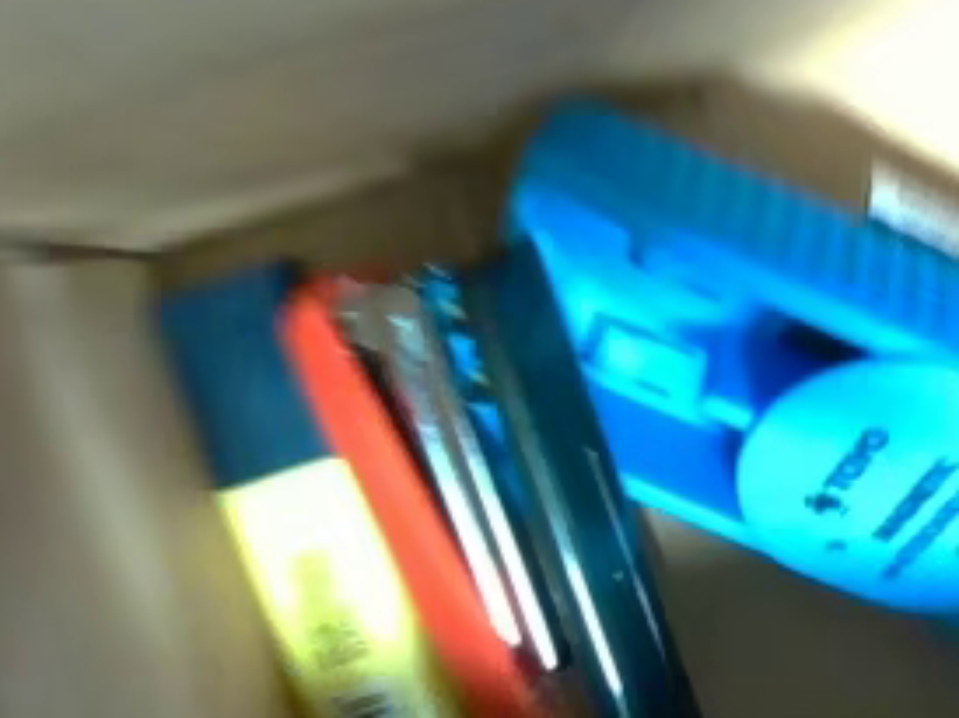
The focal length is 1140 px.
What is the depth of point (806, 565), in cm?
17.9
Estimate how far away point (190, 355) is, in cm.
17.8
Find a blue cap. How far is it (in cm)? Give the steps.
Pixel: (246, 408)
Edge pixels: (223, 282), (279, 469)
Apparent size = sqrt((279 - 223)**2 + (469 - 282)**2) = 195 px
Actual size ~ 3.1 cm
Distance = focal length * actual size / apparent size = 1140 * 3.1 / 195 = 18.1 cm
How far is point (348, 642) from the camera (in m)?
0.186
